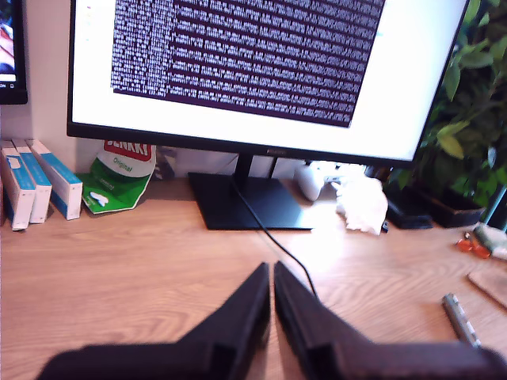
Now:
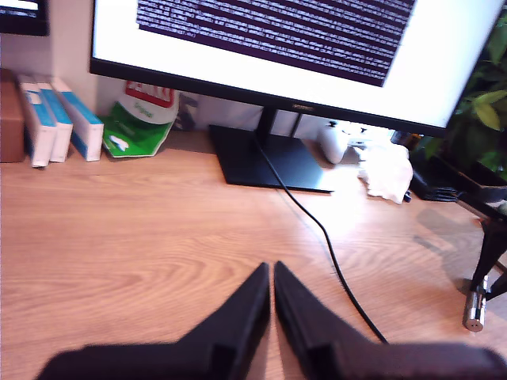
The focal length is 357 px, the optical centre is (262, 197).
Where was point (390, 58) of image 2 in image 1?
[353, 102]
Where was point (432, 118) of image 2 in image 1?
[399, 152]
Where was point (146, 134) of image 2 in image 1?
[126, 187]
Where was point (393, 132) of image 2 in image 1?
[365, 167]
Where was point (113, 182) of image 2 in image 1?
[94, 239]
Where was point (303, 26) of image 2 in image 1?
[269, 79]
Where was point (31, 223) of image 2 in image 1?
[12, 288]
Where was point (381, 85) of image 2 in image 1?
[347, 126]
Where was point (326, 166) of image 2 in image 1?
[305, 204]
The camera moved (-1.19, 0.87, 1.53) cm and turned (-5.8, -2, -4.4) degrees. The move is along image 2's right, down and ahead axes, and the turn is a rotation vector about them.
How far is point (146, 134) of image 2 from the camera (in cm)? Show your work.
In image 1: (126, 187)
Lens distortion: small
Corrected for the turn = (126, 187) rotated by (5.8, 2, 4.4) degrees = (141, 141)
Shift in y = 141 - 134 = 7 px, too small to triangulate
Depth ~ 52.0 cm
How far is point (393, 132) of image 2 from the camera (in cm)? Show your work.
In image 1: (365, 167)
Lens distortion: small
Corrected for the turn = (365, 167) rotated by (5.8, 2, 4.4) degrees = (384, 138)
Shift in x = 384 - 393 = -9 px, too small to triangulate
Depth ~ 76.5 cm
